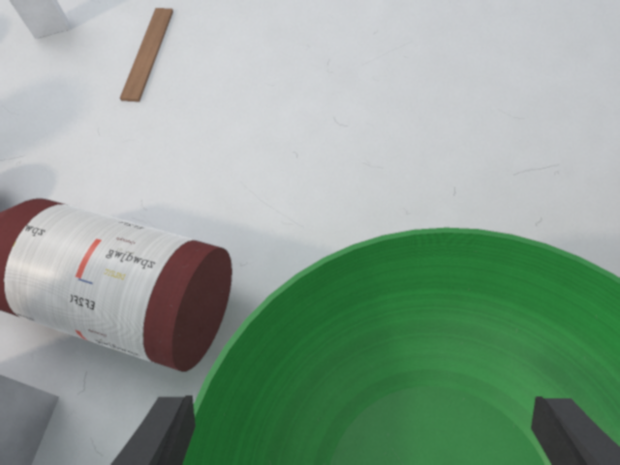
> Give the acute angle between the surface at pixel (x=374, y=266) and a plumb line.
11°
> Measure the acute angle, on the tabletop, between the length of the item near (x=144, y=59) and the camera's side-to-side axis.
82°
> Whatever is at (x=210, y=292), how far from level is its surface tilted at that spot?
90°
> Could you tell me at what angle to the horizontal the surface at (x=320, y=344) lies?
51°
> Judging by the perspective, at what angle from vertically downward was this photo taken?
28°
